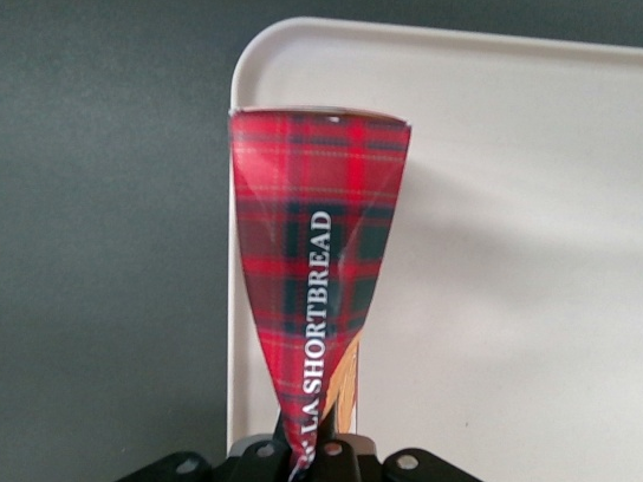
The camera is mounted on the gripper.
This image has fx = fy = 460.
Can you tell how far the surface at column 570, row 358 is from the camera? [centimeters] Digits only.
24.9

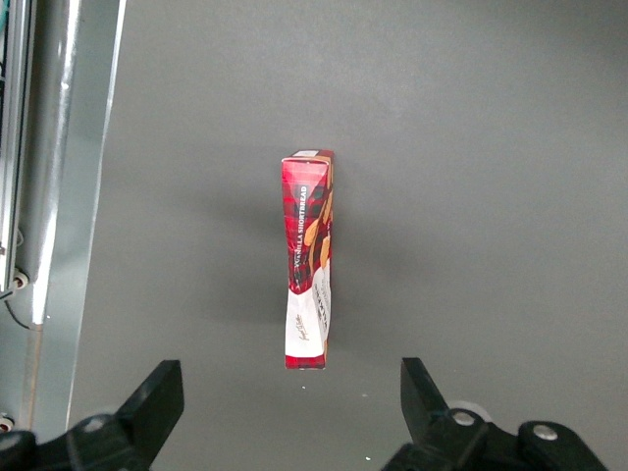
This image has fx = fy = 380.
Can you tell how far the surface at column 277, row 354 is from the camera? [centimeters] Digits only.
50.2

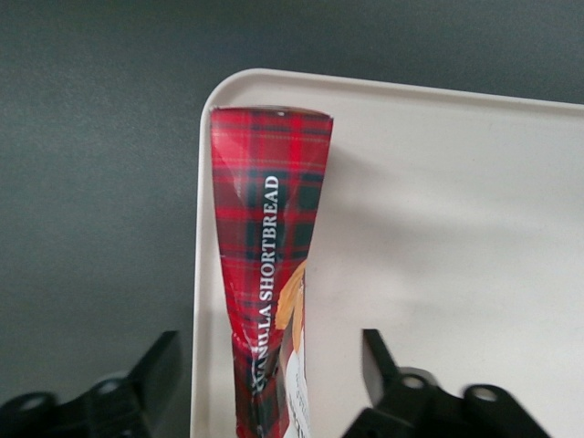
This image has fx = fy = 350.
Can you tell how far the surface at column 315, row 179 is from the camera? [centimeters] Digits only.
11.8

